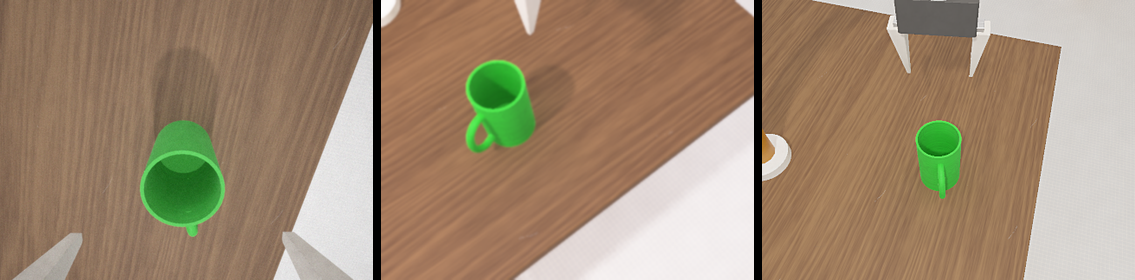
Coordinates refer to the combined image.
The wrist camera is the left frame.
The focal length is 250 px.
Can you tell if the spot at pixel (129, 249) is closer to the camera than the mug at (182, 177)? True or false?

false

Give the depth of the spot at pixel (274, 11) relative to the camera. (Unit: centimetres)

27.0 centimetres

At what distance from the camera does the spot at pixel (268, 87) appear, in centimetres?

29.3 centimetres

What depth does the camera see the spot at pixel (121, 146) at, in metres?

0.313 metres

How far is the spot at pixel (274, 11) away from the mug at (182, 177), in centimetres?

21.0 centimetres

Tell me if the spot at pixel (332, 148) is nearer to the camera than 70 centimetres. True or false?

false

